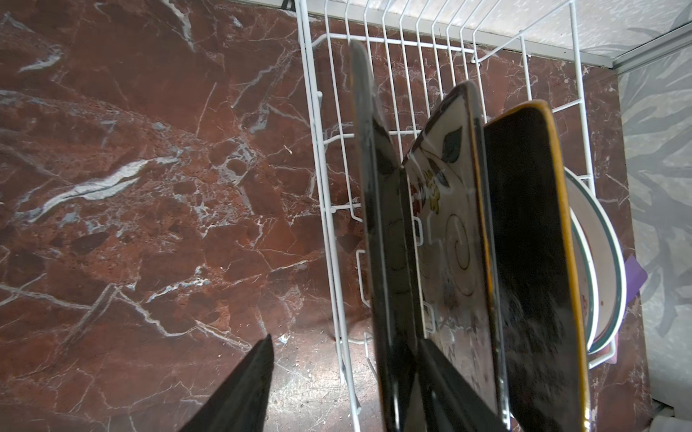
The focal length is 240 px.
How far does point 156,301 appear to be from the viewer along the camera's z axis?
0.23 meters

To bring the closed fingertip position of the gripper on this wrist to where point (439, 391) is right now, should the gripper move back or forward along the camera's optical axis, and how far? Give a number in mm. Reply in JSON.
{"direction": "back", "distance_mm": 24}

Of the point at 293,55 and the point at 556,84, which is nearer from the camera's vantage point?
the point at 293,55

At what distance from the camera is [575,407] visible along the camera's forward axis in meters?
0.12

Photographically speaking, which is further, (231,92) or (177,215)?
(231,92)

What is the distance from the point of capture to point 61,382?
0.695 feet

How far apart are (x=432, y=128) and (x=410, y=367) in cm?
11.9

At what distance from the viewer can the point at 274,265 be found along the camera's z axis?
27.2 centimetres

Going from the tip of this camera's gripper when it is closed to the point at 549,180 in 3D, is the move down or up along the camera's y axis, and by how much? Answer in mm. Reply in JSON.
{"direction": "up", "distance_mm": 67}

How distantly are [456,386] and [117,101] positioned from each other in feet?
1.10

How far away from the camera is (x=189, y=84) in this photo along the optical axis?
0.25 metres

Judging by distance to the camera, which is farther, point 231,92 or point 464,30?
point 464,30

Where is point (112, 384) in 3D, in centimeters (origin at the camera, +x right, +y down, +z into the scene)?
(-21.4, 14.5, 22.3)

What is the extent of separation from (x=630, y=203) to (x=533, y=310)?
0.63 meters

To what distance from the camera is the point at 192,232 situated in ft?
0.81

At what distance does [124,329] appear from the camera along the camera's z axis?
0.745 ft

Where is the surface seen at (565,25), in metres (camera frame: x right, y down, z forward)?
(0.398, -0.322, 0.439)

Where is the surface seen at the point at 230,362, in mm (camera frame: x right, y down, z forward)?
(-120, 145, 254)

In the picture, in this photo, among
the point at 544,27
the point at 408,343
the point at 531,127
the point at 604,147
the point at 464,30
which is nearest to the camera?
the point at 408,343

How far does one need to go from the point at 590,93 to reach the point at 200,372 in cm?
78.1

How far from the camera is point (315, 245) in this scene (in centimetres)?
28.9

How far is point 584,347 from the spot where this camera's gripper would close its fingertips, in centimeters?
11.7

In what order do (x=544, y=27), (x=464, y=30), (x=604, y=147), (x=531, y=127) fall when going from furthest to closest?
(x=604, y=147) → (x=544, y=27) → (x=464, y=30) → (x=531, y=127)

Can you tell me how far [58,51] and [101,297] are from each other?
0.21 m

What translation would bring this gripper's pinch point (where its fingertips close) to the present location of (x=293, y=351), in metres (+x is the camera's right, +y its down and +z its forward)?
(-0.057, 0.095, 0.182)

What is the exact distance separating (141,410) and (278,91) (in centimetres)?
33.3

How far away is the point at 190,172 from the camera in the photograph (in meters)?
0.25
